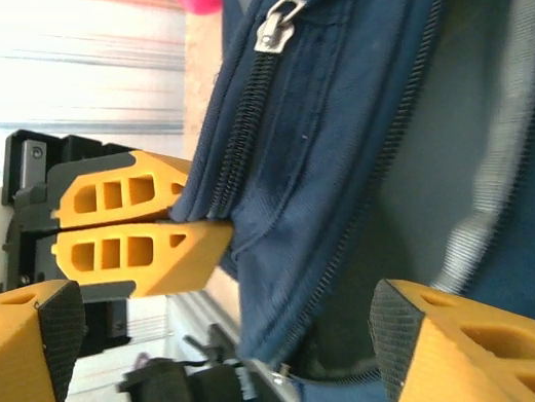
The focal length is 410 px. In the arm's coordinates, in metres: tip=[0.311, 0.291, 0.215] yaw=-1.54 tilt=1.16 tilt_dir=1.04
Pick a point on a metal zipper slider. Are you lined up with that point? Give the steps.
Metal zipper slider: pixel (276, 22)
Where the gripper would land if lowered vertically: (297, 287)
Offset right in the picture ~ -0.011 m
Offset up in the picture ~ 0.072 m
Picture right, in the arm's axes = (cos(yaw), sin(yaw)) = (cos(-1.54), sin(-1.54)) = (0.031, -1.000)
Picture up, in the arm's axes = (-sin(yaw), cos(yaw)) = (1.000, 0.031)
Move = offset right * picture right + offset up * picture up = -0.011 * (0.031, -1.000) + 0.072 * (1.000, 0.031) = (0.072, 0.013) m
New position = tip + move = (0.311, 0.291) + (0.072, 0.013) = (0.383, 0.304) m
Distance to move = sqrt(0.072**2 + 0.013**2) = 0.073 m
Lined up (within 0.02 m)? 0.073 >= 0.02, so no
